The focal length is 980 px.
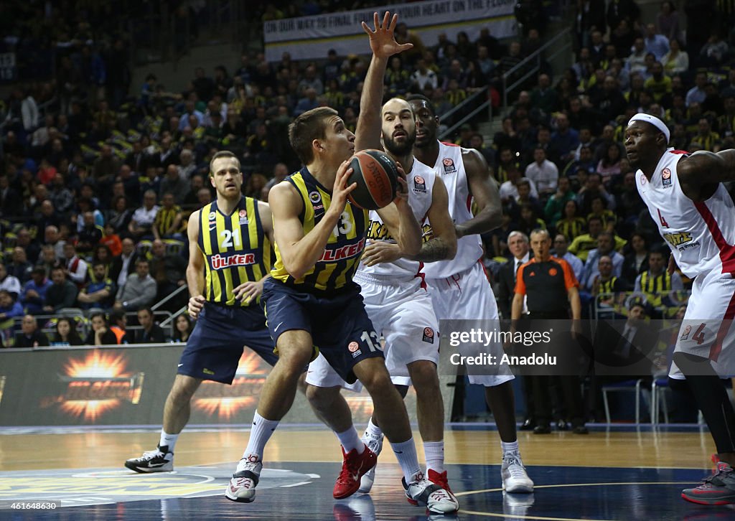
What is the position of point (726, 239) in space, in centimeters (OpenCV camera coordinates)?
(201, -12, 547)

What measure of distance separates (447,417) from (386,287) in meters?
6.70

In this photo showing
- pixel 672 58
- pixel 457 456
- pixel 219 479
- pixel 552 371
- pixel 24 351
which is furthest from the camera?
pixel 672 58

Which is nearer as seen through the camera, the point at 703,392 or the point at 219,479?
the point at 703,392

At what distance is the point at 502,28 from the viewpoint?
18.8 meters

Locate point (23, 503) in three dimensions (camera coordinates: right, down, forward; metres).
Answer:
(-1.82, 1.28, 5.16)

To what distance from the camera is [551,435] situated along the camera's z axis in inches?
395

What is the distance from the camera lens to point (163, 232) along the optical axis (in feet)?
53.3

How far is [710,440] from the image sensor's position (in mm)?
8852

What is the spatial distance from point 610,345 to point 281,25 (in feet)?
43.3

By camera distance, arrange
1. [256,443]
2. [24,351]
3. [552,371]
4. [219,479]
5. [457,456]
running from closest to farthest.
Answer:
[256,443] → [219,479] → [457,456] → [552,371] → [24,351]

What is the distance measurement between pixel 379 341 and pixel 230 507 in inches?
45.2

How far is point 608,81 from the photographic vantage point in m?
15.2

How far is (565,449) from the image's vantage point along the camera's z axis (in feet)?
27.4

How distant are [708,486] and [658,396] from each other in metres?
6.22

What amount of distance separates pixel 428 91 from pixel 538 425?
8607 mm

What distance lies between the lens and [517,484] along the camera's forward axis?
5422 mm

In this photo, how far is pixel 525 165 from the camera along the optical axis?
15.2 m

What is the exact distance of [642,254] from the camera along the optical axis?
1186cm

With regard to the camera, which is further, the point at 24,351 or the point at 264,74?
the point at 264,74

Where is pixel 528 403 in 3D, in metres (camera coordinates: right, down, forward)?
(1.77, 1.57, 10.73)

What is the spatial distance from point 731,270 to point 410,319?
1.82m

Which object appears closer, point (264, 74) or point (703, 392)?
point (703, 392)
